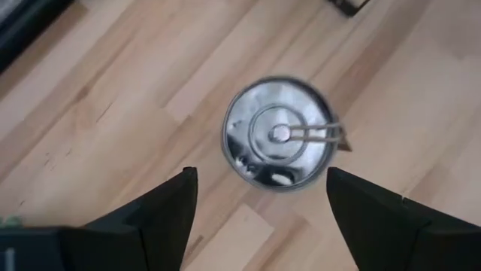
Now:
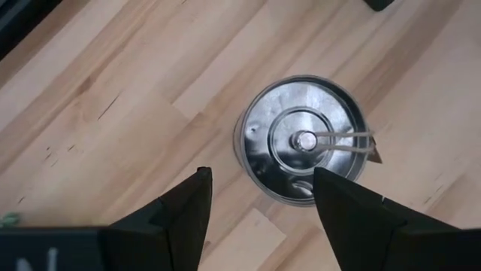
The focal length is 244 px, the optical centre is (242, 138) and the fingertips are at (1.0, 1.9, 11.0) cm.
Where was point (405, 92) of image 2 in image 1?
[378, 90]
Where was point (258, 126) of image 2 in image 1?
[239, 123]
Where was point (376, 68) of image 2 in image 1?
[350, 69]
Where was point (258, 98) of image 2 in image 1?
[237, 97]
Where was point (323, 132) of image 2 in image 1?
[298, 125]
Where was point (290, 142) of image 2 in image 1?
[269, 136]
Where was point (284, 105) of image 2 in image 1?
[261, 102]
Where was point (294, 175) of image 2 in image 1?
[275, 166]
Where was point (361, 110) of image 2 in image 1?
[329, 105]
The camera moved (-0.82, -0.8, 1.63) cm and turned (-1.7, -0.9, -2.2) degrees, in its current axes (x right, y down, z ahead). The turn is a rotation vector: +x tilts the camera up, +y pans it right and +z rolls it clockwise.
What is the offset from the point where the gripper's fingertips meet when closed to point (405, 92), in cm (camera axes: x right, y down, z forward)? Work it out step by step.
Match in image 1: (378, 90)
Lens distortion: small
Without the rotation = (378, 90) rotated by (1.7, 0.9, 2.2) degrees = (386, 87)
Shift in x = 386 − 405 = -19 px
Pixels from centre = 386 − 242 = 144 px
Depth = (focal length × move right − pixels from centre × move ahead) ÷ shift = (244 × (-0.82) − 144 × 1.63) ÷ (-19) = (-200.08 − 234.72) ÷ (-19) = -434.8 ÷ (-19) = 22.9 cm
Right of the camera ≈ 15.5 cm
Down from the camera ≈ -4.3 cm
Offset = (right, down, depth) − fingertips = (15.5, -4.3, 22.9) − (1.0, 1.9, 11.0) = (14.5, -6.2, 11.9) cm
Between the fingers? no
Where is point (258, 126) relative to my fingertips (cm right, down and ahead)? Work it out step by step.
Match in image 1: (239, 123)
Lens distortion: small
Without the rotation = (239, 123) rotated by (1.7, 0.9, 2.2) degrees = (244, 116)
Shift in x = 244 − 258 = -14 px
Pixels from centre = 244 − 242 = 2 px
Depth = (focal length × move right − pixels from centre × move ahead) ÷ shift = (244 × (-0.82) − 2 × 1.63) ÷ (-14) = (-200.08 − 3.26) ÷ (-14) = -203.34 ÷ (-14) = 14.5 cm
Right of the camera = (x − centre x) × depth ÷ focal length = (258 − 242) × 14.5 ÷ 244 = 1.0 cm
Down from the camera = (y − centre y) × depth ÷ focal length = (126 − 138) × 14.5 ÷ 244 = -0.7 cm
Offset = (right, down, depth) − fingertips = (1.0, -0.7, 14.5) − (1.0, 1.9, 11.0) = (0.0, -2.6, 3.5) cm
Between the fingers? no
